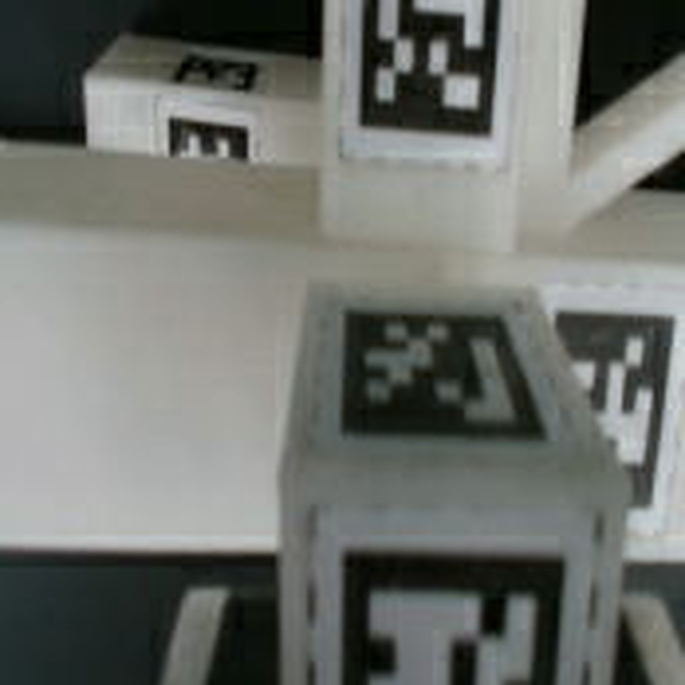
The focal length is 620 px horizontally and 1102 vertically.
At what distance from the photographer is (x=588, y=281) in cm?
9.9

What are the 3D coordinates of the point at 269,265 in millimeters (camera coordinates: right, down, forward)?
(-11, -7, 96)

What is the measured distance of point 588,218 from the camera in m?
0.109

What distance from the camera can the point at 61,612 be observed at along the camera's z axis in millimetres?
222

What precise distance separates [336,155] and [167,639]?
163 mm

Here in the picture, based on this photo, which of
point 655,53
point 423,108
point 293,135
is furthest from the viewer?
point 655,53

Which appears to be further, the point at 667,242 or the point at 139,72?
the point at 139,72

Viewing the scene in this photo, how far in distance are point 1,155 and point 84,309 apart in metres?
0.031

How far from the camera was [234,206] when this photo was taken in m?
0.104

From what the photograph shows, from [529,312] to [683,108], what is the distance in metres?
0.043

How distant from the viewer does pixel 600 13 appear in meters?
0.182

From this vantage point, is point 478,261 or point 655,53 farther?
point 655,53

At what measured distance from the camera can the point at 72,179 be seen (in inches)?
4.23

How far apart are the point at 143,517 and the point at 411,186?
0.052 metres

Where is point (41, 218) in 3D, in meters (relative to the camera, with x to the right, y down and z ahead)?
(-0.045, -0.010, 0.095)

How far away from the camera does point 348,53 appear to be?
9.1 centimetres

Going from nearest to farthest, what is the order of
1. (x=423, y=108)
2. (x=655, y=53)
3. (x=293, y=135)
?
(x=423, y=108) → (x=293, y=135) → (x=655, y=53)

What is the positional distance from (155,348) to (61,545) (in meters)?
0.025

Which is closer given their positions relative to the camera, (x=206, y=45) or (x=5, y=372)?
(x=5, y=372)

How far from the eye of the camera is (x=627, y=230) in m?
0.107

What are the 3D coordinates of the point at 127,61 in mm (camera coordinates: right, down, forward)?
(-57, -43, 169)

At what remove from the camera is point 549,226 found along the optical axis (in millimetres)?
104

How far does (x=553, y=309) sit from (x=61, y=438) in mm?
79
